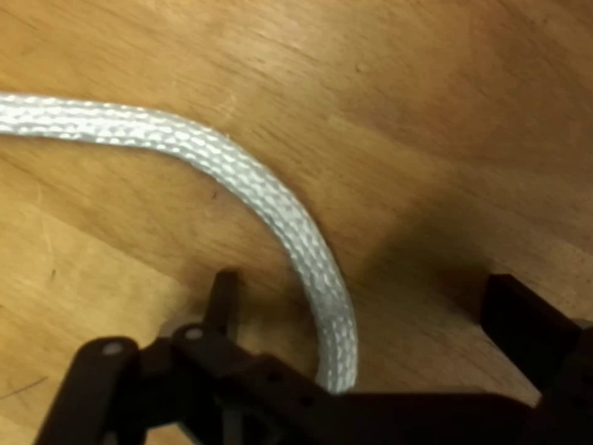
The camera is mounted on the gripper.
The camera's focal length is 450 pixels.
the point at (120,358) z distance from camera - 10.1cm
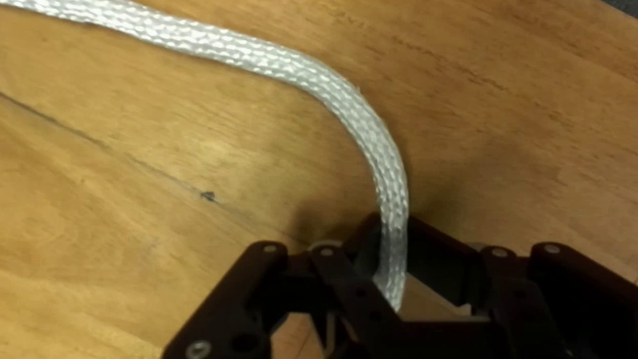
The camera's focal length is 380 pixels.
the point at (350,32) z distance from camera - 15.6cm
